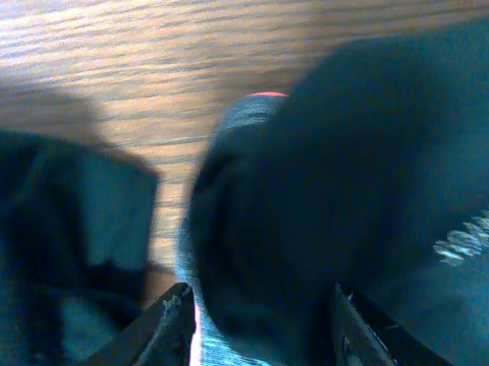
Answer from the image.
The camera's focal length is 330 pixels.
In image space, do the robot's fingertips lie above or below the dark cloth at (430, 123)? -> below
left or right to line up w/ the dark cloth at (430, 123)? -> right
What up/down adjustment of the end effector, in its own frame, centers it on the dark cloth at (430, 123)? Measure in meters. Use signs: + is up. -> 0.035
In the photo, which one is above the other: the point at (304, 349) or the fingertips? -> the fingertips
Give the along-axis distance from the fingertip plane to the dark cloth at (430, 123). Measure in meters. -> 0.060
